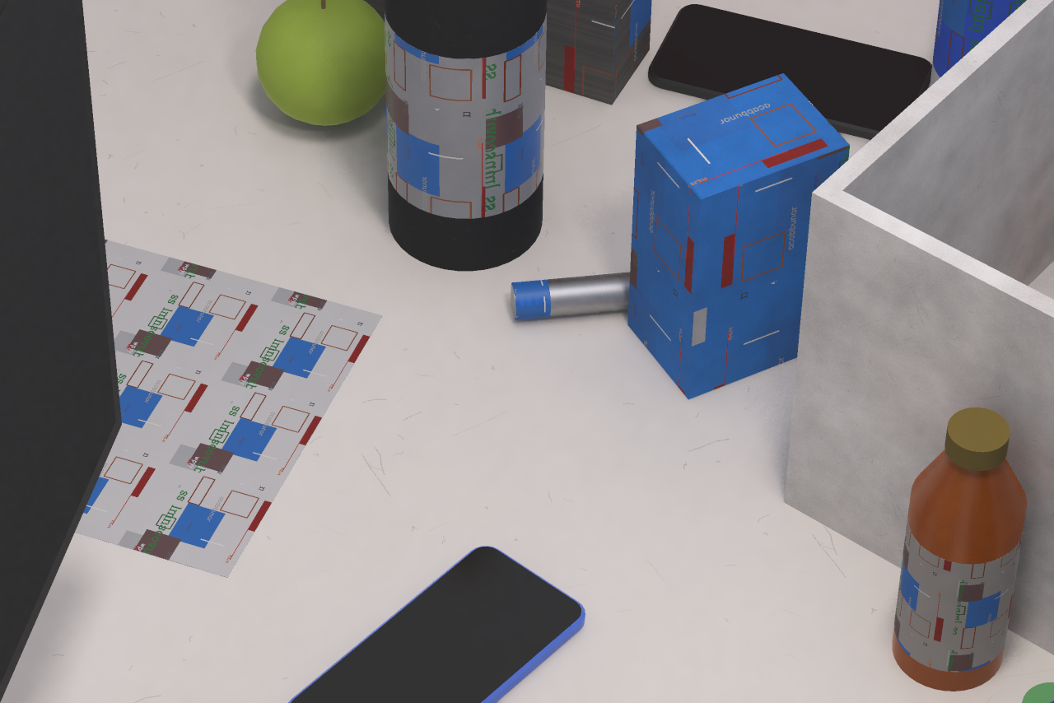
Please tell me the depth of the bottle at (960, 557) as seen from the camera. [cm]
In this image, the depth of the bottle at (960, 557) is roughly 176 centimetres.
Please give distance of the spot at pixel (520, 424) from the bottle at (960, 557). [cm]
The real-world distance between the spot at pixel (520, 424) and the bottle at (960, 557) is approximately 30 centimetres.
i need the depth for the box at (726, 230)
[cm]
The camera is separated from the box at (726, 230) by 190 centimetres.
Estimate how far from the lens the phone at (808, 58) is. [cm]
The estimated depth of the phone at (808, 58) from the camera is 217 centimetres.
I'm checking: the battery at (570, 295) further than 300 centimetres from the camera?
No.
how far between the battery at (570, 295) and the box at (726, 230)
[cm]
distance from the battery at (570, 295) to the box at (726, 230) is roughly 14 centimetres
